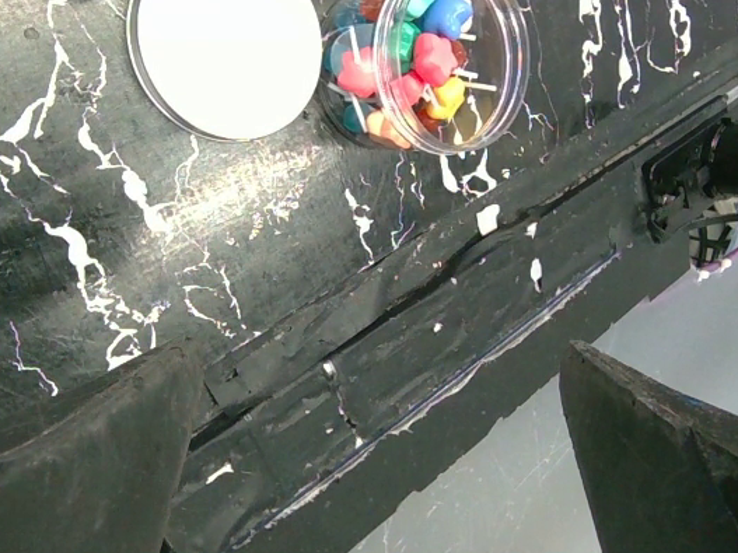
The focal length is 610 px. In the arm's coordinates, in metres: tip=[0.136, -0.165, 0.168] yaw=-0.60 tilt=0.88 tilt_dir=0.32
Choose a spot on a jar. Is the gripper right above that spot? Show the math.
Jar: at (513, 41)
Going straight down, the gripper lands at: (176, 256)
Error right in the picture ≈ 0.145 m
Error up in the picture ≈ 0.098 m
Picture right, in the arm's axes = (cos(yaw), sin(yaw)) = (cos(-0.60), sin(-0.60)) = (0.825, -0.565)
Picture up, in the arm's axes = (-sin(yaw), cos(yaw)) = (0.565, 0.825)
Move = error right × picture right + error up × picture up = 0.145 × (0.825, -0.565) + 0.098 × (0.565, 0.825) = (0.175, -0.001) m
New position = tip + move = (0.136, -0.165) + (0.175, -0.001) = (0.311, -0.166) m
Length of the move = √(0.175² + (-0.001)²) = 0.175 m
Lined up (within 0.02 m)? 0.175 ≥ 0.02, so no
